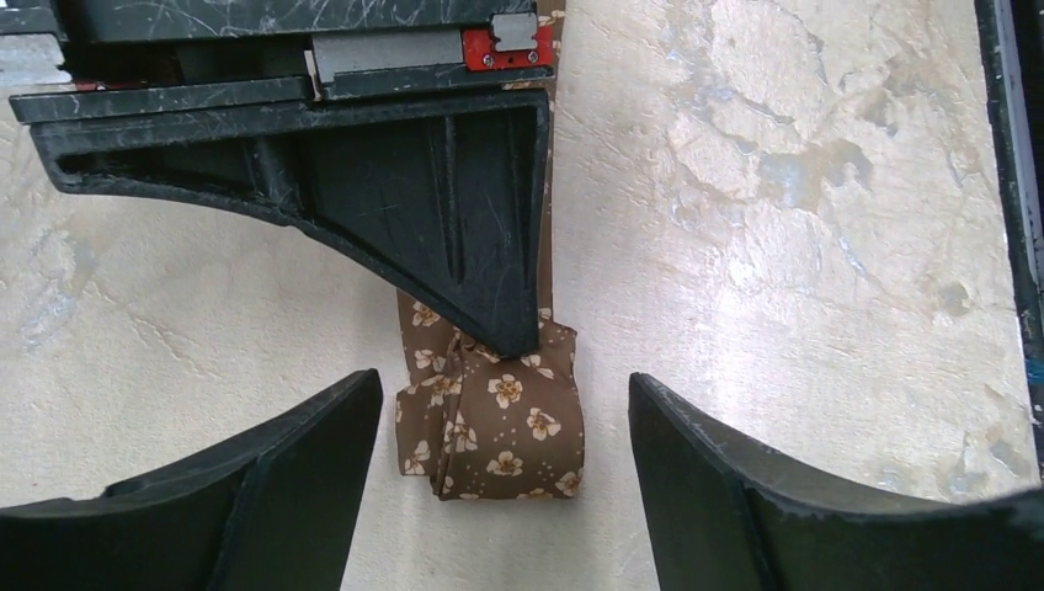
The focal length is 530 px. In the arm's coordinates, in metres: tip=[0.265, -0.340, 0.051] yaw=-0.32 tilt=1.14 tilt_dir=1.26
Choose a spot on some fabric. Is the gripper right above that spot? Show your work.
Fabric: at (488, 409)
Spot straight below the gripper: (504, 389)
Error right in the picture ≈ -0.005 m
Error up in the picture ≈ -0.006 m
Picture right, in the arm's axes = (cos(yaw), sin(yaw)) = (cos(-0.32), sin(-0.32)) = (0.949, -0.315)
Picture up, in the arm's axes = (-sin(yaw), cos(yaw)) = (0.315, 0.949)
Move = error right × picture right + error up × picture up = -0.005 × (0.949, -0.315) + (-0.006) × (0.315, 0.949) = (-0.007, -0.004) m
New position = tip + move = (0.265, -0.340) + (-0.007, -0.004) = (0.258, -0.344) m
Length of the move = √((-0.007)² + (-0.004)²) = 0.008 m
Lined up (within 0.02 m)? 0.008 < 0.02, so yes
